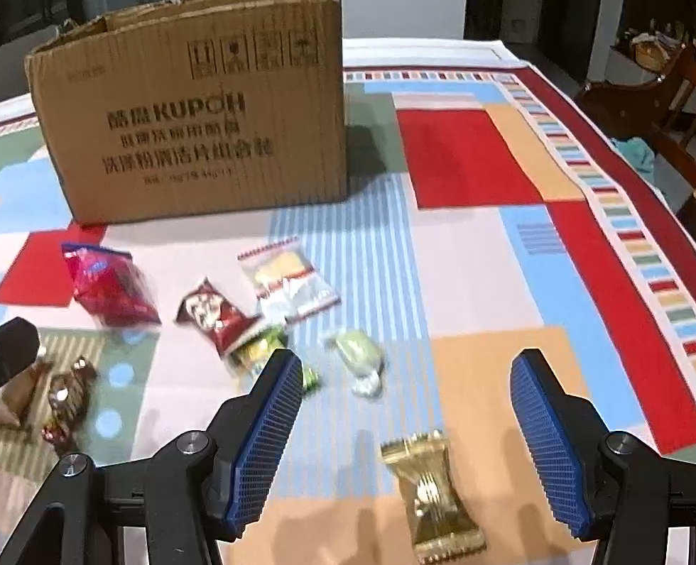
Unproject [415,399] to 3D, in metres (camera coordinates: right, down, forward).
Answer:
(0.033, 0.059, 0.213)

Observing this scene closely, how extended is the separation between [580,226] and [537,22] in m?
3.534

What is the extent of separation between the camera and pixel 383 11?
1.246 metres

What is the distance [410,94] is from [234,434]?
0.477 metres

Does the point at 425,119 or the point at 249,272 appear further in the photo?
the point at 425,119

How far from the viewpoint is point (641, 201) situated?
30.5 centimetres

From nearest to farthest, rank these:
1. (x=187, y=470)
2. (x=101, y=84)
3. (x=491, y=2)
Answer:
(x=187, y=470) → (x=101, y=84) → (x=491, y=2)

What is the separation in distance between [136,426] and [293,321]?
0.110 meters

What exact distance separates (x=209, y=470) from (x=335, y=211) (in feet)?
0.840

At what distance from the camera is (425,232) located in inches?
11.77

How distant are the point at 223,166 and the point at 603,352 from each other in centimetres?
27.4

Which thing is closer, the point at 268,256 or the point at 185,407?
the point at 185,407

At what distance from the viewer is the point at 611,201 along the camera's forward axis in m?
0.308

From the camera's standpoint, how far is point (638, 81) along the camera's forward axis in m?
1.675

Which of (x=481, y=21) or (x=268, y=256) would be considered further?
(x=481, y=21)

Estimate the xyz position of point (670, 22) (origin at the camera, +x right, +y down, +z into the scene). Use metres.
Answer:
(1.822, -1.476, 1.668)

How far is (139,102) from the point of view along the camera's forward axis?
0.252 meters

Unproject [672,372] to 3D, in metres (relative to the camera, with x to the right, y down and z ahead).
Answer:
(0.185, 0.058, 0.200)

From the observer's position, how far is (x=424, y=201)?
1.063 feet

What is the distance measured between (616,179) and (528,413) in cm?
32.6

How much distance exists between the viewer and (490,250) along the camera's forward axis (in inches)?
11.11

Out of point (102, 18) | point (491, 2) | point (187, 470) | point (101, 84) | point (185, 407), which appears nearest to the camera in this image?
point (187, 470)

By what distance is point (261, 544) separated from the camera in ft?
0.541
